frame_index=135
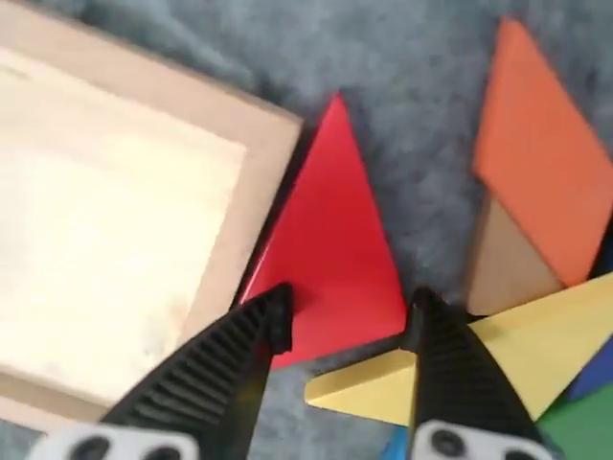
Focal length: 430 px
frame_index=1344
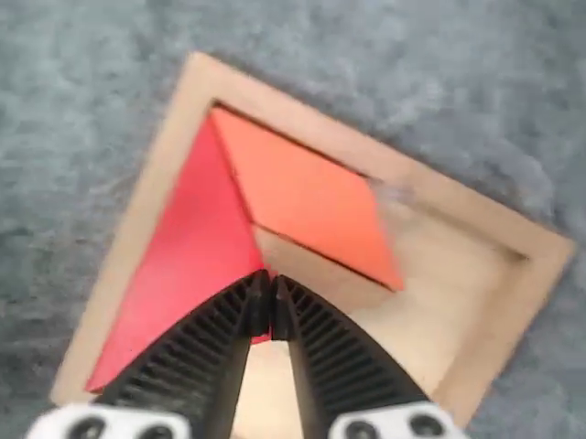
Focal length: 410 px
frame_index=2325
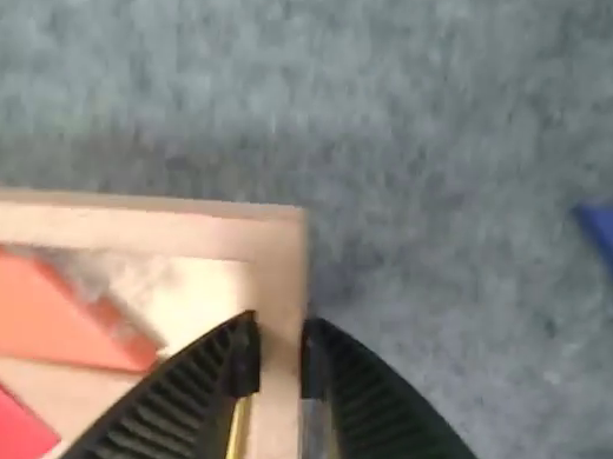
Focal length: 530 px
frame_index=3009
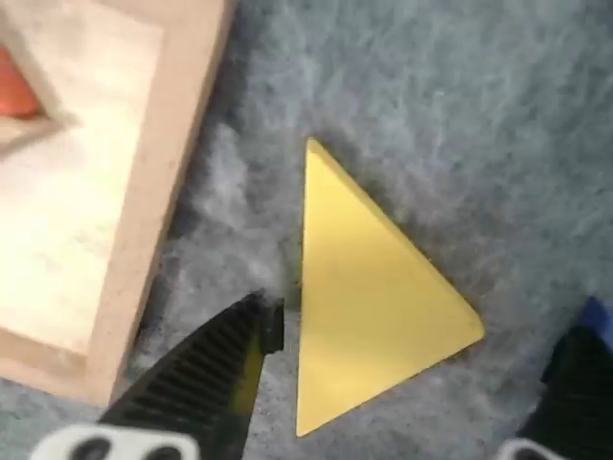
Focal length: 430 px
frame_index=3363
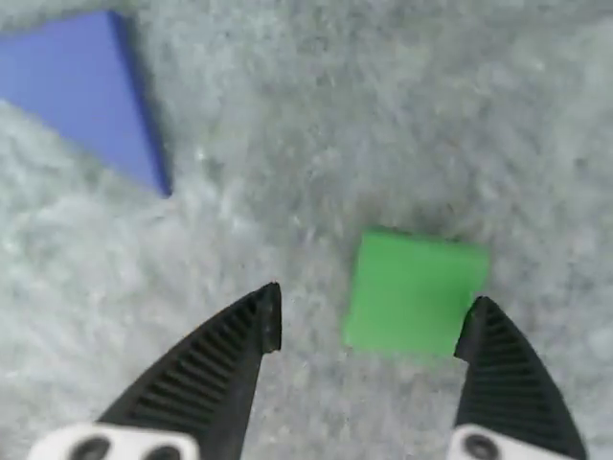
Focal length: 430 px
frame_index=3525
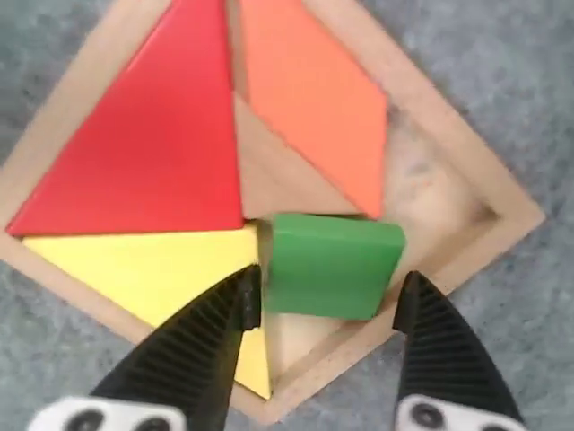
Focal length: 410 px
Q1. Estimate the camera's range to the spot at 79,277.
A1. Approximately 0.132m.

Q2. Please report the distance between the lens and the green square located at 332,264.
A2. Approximately 0.122m.

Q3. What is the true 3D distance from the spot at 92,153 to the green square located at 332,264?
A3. Approximately 0.076m.

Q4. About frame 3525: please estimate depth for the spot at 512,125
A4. Approximately 0.121m.

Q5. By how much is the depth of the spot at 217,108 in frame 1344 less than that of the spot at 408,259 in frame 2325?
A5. 0.026m.

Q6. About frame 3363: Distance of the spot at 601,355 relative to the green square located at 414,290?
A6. Approximately 0.070m.

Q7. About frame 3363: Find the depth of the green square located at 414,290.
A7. Approximately 0.123m.

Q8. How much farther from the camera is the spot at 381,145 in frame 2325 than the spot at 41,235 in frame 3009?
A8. 0.032m.

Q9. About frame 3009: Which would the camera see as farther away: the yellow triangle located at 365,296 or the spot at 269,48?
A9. The yellow triangle located at 365,296.

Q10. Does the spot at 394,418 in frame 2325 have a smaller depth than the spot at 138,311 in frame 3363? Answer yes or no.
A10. Yes.

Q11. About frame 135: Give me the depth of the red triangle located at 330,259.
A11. Approximately 0.113m.

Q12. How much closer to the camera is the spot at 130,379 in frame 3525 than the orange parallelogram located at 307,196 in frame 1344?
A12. 0.044m.

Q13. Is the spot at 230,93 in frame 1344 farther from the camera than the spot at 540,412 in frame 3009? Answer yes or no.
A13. Yes.

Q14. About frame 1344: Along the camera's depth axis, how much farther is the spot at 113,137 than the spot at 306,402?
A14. Approximately 0.043m.

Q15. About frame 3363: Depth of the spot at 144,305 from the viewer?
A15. Approximately 0.143m.

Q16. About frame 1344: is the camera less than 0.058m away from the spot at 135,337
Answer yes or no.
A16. No.

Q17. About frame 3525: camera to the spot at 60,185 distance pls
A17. Approximately 0.119m.

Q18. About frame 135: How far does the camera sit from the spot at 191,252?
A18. Approximately 0.122m.

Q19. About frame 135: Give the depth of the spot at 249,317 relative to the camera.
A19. Approximately 0.108m.

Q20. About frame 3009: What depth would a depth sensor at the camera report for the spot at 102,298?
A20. Approximately 0.114m.

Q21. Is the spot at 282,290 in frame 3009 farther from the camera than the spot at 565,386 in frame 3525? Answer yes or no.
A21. No.

